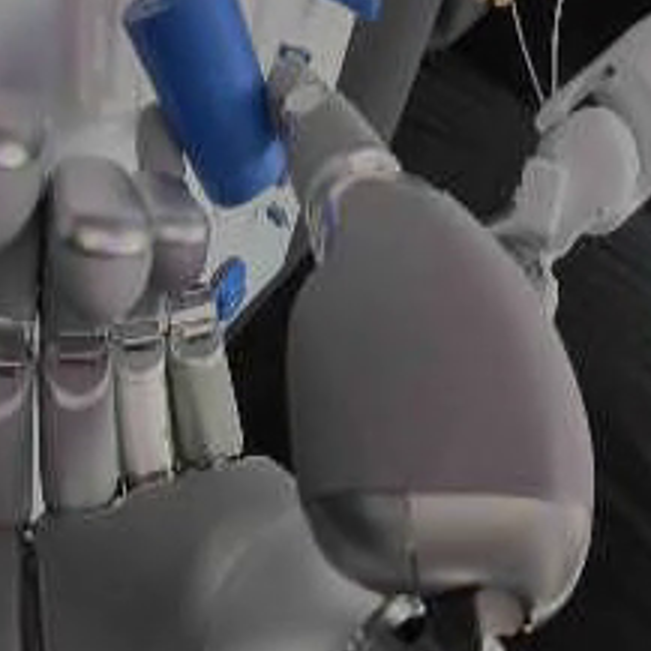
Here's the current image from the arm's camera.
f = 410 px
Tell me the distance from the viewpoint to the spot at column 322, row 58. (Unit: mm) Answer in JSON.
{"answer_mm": 291}
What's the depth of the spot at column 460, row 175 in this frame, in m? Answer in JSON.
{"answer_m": 1.922}
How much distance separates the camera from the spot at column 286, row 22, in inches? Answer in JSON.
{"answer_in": 8.5}
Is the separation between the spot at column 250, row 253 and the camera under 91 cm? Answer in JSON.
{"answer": true}
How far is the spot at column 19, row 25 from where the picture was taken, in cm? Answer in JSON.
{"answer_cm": 8.7}
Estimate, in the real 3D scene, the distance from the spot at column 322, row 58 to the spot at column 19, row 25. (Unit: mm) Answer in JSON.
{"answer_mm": 244}
